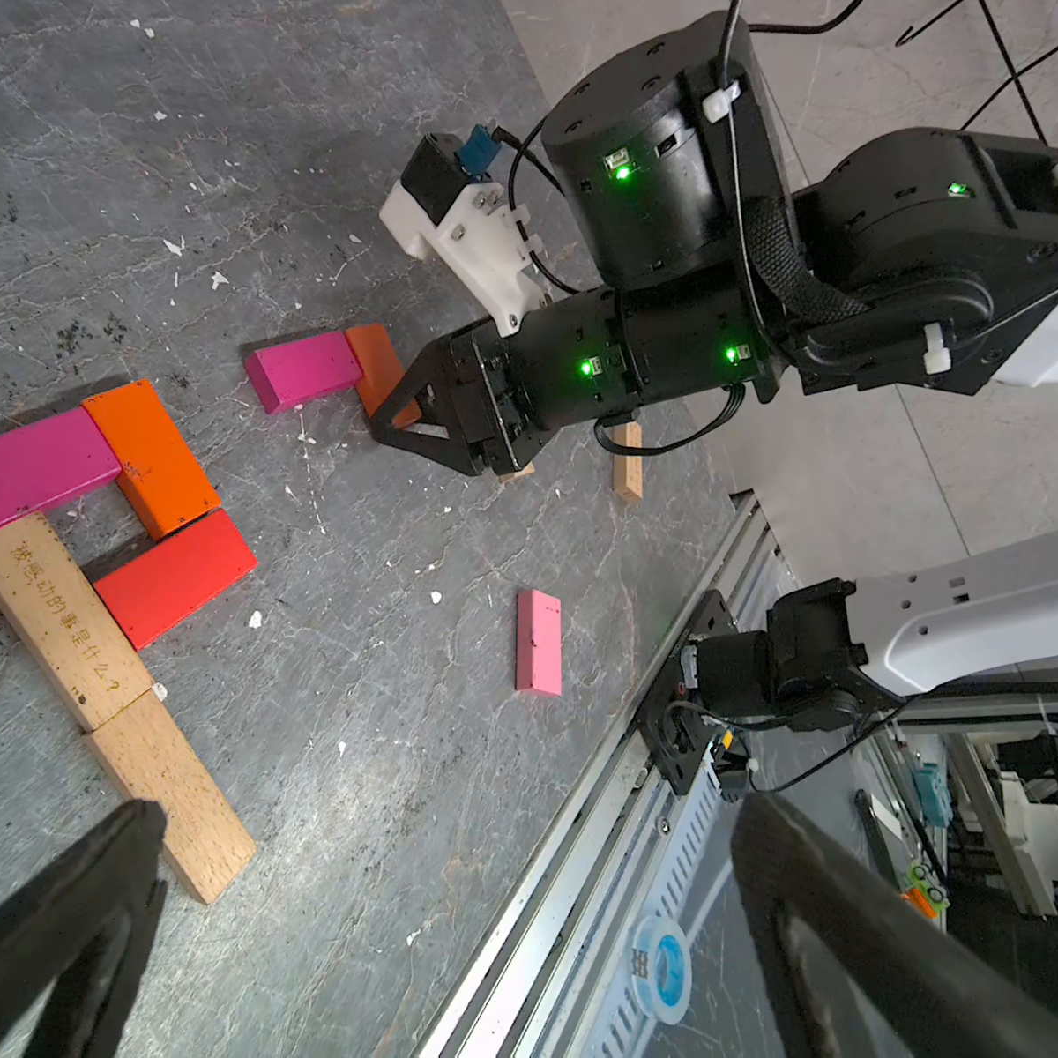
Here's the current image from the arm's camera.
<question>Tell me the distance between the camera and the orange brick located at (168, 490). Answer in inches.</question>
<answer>approx. 9.7 inches</answer>
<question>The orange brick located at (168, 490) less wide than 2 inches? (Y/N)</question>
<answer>Y</answer>
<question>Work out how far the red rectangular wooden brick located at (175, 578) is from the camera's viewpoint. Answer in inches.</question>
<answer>approx. 9.4 inches</answer>
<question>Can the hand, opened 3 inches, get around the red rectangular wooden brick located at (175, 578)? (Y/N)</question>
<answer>Y</answer>
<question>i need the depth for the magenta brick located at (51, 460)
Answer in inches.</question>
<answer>approx. 8.7 inches</answer>
